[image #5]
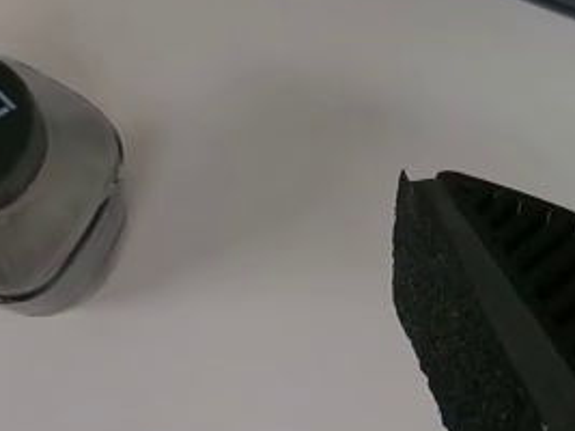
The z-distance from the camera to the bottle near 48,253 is 22.7 cm.
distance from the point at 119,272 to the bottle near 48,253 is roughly 12.4 cm
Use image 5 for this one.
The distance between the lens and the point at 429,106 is 38.4 cm.
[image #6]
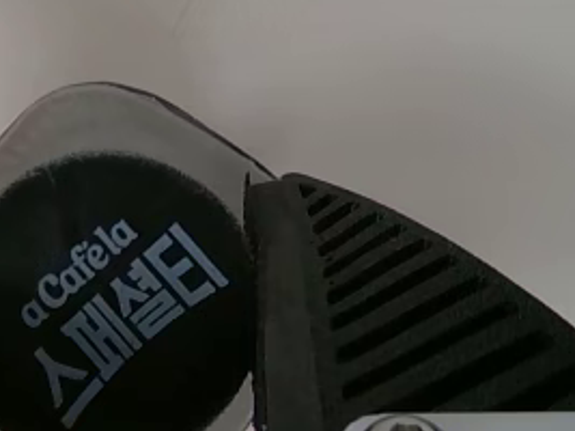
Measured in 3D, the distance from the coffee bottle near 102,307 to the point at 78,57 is 18.5 cm.
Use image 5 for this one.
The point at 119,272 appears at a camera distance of 35.0 cm.
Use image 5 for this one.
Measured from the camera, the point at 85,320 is 34.4 cm away.
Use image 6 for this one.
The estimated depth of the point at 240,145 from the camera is 27.5 cm.
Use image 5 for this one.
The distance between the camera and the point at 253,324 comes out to 35.3 cm.
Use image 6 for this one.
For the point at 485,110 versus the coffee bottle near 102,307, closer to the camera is the coffee bottle near 102,307.
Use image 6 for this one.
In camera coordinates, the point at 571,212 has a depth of 29.4 cm.
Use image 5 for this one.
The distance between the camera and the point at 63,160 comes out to 22.2 cm.
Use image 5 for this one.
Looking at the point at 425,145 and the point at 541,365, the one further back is the point at 425,145.
